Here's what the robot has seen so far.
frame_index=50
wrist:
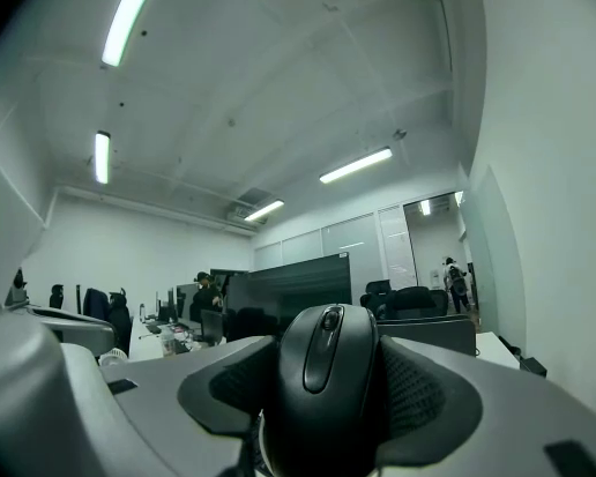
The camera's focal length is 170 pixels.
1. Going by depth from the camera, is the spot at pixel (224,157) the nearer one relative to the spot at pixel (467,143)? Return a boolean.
False
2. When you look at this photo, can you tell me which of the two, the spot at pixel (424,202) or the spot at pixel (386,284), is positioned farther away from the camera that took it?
spot at pixel (424,202)
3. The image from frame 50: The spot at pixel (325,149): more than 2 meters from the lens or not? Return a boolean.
True
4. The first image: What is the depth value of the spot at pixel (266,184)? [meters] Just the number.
4.73
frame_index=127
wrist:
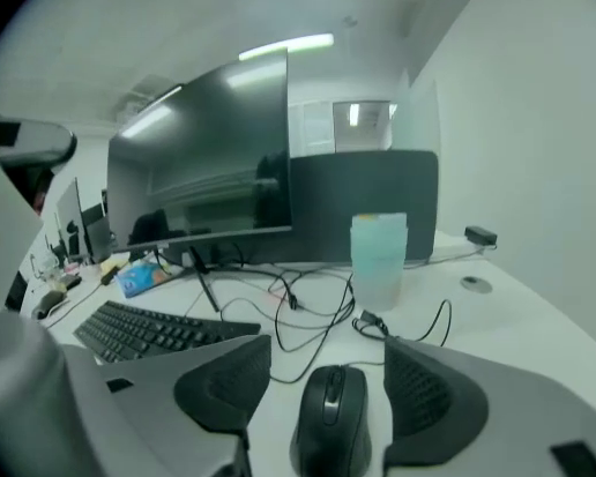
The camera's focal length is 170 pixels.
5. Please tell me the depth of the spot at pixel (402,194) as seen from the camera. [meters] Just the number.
0.34
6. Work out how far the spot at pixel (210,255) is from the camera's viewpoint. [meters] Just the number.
0.55
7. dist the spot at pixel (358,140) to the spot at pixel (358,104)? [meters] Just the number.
0.67
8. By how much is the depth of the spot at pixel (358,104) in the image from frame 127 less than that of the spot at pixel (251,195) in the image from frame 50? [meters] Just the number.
2.64
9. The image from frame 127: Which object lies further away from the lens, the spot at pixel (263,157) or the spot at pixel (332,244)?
spot at pixel (332,244)
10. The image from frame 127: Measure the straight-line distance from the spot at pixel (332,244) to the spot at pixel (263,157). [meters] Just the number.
0.25
